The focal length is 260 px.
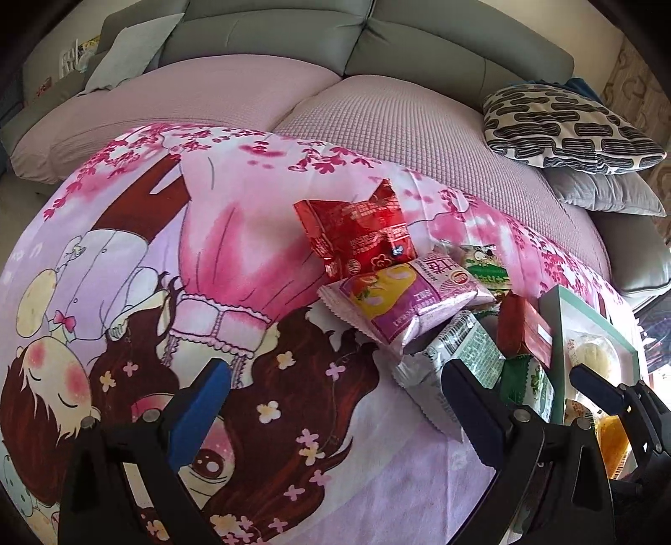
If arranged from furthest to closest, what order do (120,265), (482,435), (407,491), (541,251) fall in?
(541,251), (120,265), (407,491), (482,435)

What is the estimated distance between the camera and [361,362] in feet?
0.485

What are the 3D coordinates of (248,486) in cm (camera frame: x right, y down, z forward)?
(-4.6, 10.5, 10.2)

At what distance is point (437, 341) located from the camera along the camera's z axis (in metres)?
0.134

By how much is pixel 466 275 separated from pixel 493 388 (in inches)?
2.97

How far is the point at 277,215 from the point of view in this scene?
189mm

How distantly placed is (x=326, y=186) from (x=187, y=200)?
0.122 meters

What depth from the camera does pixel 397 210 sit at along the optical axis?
16.1 centimetres

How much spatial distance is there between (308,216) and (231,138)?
6.94 inches

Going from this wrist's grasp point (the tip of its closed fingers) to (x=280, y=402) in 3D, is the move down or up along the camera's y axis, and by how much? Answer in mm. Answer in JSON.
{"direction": "down", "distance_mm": 27}

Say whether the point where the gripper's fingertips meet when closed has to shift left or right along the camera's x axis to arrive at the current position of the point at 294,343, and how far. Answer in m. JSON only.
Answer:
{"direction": "left", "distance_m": 0.023}

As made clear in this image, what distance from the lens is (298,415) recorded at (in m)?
0.128

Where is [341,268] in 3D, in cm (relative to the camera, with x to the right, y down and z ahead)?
(0.4, -1.3, 15.9)

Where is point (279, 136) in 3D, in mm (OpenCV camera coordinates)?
(-65, -182, 264)

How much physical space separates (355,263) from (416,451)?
12.0cm

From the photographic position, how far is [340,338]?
153 mm

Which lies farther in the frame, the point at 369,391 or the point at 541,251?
the point at 541,251

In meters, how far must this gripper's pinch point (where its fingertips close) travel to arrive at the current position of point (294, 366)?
0.026

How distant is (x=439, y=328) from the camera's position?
146mm

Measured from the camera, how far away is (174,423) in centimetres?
6.2

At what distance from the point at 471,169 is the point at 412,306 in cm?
29.8

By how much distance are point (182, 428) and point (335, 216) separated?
134 mm

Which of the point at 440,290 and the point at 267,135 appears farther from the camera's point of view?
the point at 267,135

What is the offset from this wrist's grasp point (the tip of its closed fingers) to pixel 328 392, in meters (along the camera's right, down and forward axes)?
(-0.003, 0.023, 0.006)

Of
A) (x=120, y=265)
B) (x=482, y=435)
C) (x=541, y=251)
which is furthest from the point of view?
(x=541, y=251)

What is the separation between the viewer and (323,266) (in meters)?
0.177

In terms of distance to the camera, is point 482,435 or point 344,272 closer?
point 482,435
